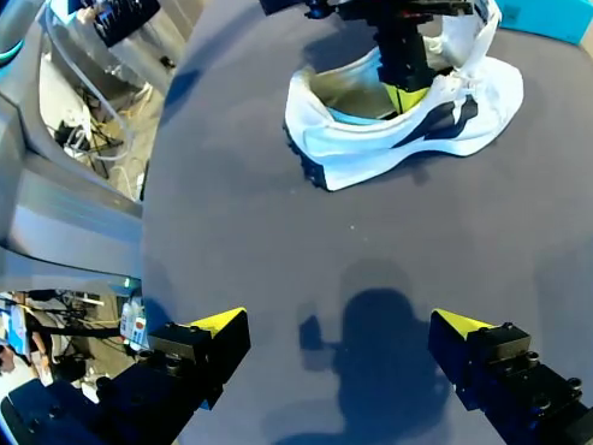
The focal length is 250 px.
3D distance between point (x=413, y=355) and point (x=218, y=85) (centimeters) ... 47
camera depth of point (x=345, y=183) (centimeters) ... 25
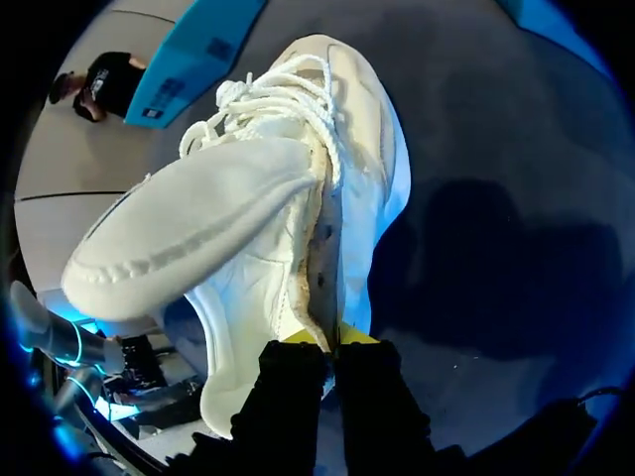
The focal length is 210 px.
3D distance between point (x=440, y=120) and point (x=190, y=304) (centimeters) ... 43
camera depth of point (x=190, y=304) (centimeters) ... 31
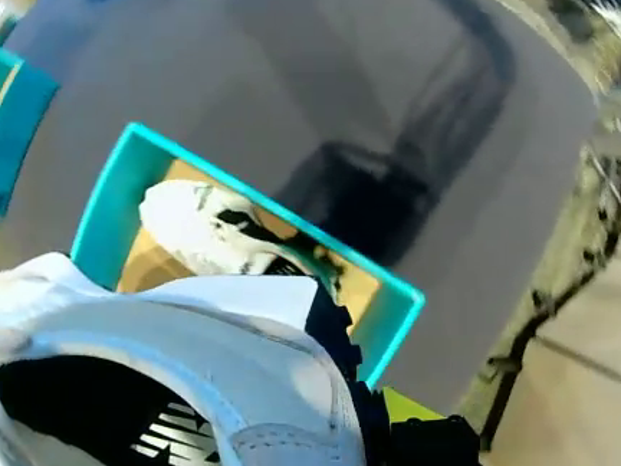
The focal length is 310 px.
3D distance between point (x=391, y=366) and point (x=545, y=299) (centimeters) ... 121
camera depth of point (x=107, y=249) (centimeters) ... 35
